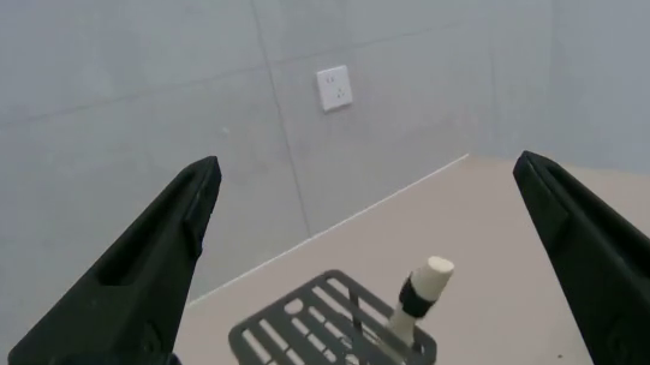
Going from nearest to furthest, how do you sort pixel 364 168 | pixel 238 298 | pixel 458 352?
1. pixel 458 352
2. pixel 238 298
3. pixel 364 168

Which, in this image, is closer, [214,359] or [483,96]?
[214,359]

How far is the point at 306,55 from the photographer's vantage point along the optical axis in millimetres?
744

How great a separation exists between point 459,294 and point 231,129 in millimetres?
464

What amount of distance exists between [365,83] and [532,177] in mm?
750

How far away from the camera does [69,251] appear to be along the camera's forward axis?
0.582 meters

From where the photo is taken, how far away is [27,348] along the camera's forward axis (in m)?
0.066

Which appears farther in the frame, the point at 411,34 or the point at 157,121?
the point at 411,34

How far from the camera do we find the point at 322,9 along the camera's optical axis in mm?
750

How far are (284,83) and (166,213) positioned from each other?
0.655 metres

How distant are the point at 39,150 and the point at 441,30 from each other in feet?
2.799

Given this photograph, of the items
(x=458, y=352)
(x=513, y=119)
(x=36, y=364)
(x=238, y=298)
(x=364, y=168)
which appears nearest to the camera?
(x=36, y=364)

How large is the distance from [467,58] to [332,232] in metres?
0.609

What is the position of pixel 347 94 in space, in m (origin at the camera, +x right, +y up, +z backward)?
(0.046, 0.180, -0.809)

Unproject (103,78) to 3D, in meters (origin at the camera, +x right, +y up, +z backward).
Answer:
(-0.314, 0.147, -0.570)

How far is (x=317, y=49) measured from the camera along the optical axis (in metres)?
0.755

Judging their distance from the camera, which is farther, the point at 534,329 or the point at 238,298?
the point at 238,298

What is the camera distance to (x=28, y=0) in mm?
509

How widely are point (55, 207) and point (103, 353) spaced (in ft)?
1.980

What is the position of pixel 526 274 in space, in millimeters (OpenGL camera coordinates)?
(315, -144, -595)

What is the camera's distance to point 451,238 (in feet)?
2.426

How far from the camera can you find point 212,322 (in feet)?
2.062

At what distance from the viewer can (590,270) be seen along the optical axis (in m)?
0.089
